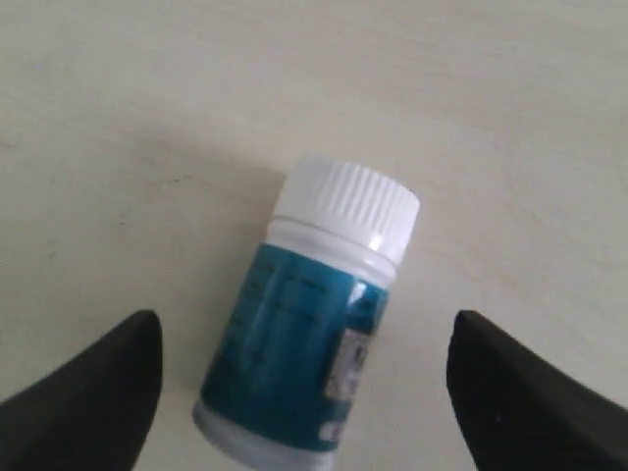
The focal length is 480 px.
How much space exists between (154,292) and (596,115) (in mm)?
149

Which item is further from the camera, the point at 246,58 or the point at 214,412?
the point at 246,58

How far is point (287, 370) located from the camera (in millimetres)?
108

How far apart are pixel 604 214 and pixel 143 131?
5.78 inches

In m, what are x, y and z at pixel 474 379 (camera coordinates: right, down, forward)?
(0.030, 0.031, 0.091)

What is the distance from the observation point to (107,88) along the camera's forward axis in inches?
6.39

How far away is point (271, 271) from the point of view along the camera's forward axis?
11.6 centimetres

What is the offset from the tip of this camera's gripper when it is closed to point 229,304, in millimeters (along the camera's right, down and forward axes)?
(-25, -5, 26)

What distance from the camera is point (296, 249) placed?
116 millimetres

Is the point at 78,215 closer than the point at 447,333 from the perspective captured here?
No

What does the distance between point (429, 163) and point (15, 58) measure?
0.143 metres

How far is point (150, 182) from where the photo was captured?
155 millimetres

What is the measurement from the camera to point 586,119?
15.5 cm

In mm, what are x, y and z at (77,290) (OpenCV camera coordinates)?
(-72, 23, 149)

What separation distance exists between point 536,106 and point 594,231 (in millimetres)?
43

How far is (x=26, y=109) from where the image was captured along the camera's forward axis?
162mm

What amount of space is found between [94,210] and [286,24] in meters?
0.088

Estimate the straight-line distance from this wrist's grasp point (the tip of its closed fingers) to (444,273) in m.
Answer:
0.050

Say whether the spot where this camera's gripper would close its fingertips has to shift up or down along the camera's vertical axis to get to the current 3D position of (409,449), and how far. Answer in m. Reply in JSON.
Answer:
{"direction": "down", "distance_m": 0.034}

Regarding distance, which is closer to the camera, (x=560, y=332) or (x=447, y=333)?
(x=447, y=333)

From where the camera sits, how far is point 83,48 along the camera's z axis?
0.165m

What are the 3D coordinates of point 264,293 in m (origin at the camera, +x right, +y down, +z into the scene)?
(-0.011, 0.019, 0.115)

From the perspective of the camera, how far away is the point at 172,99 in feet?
0.527

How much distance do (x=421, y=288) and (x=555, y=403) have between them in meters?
0.068

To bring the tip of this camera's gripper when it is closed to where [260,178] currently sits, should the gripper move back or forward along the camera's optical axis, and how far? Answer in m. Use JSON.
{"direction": "forward", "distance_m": 0.034}
